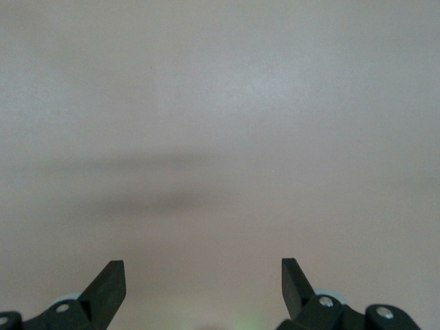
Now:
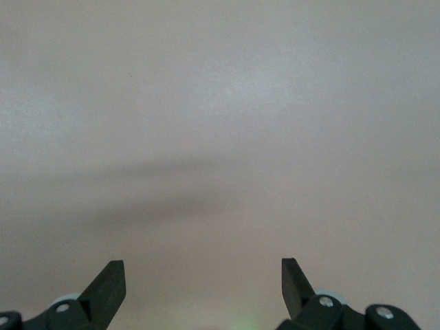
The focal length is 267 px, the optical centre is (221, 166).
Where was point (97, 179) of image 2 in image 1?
[110, 169]
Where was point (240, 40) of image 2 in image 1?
[264, 38]
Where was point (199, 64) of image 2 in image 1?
[221, 60]
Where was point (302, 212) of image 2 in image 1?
[313, 215]
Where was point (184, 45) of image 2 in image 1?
[207, 39]
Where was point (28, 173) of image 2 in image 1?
[40, 159]
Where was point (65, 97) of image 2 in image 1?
[83, 84]
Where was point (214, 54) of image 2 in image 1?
[236, 50]
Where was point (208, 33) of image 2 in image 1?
[232, 28]
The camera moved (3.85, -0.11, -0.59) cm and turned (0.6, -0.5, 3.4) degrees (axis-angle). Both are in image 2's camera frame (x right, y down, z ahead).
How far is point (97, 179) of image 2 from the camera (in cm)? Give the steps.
Same point in image 1: (110, 169)
Lens distortion: small
Corrected for the turn = (110, 169) rotated by (-0.6, 0.5, -3.4) degrees = (113, 178)
Parallax in x = 113 − 97 = 16 px
Pixels from centre = 113 − 221 = -108 px
Depth = (focal length × move right − pixels from centre × move ahead) ÷ parallax = (267 × 3.85 − (-108) × (-0.59)) ÷ 16 = (1027.95 − 63.72) ÷ 16 = 964.23 ÷ 16 = 60.3 cm
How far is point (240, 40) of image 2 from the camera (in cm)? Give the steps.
Same point in image 1: (264, 38)
Lens distortion: small
Corrected for the turn = (264, 38) rotated by (-0.6, 0.5, -3.4) degrees = (259, 39)
Parallax in x = 259 − 240 = 19 px
Pixels from centre = 259 − 221 = 38 px
Depth = (focal length × move right − pixels from centre × move ahead) ÷ parallax = (267 × 3.85 − 38 × (-0.59)) ÷ 19 = (1027.95 − (-22.42)) ÷ 19 = 1050.37 ÷ 19 = 55.3 cm
